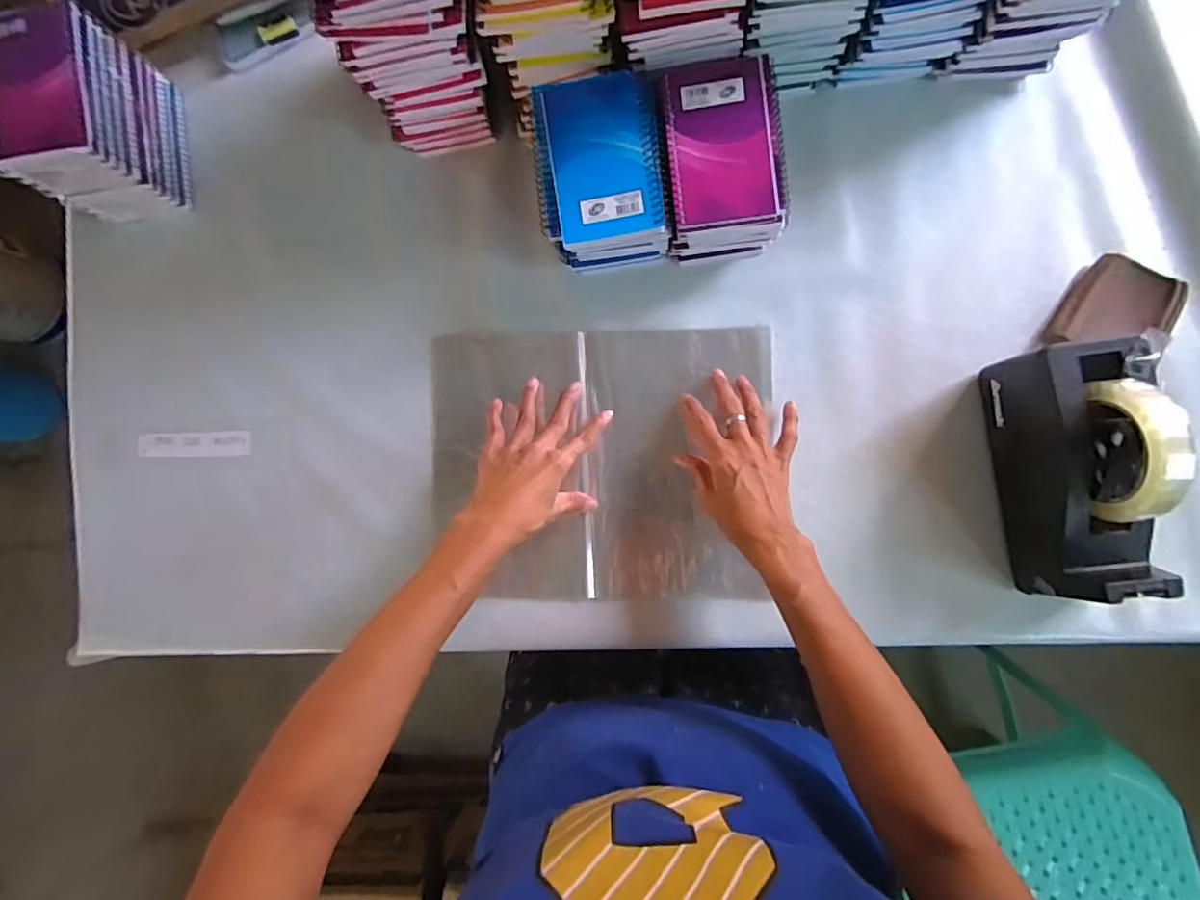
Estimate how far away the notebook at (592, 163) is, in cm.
46.2
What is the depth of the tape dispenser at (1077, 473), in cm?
44.2
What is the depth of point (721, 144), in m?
0.454
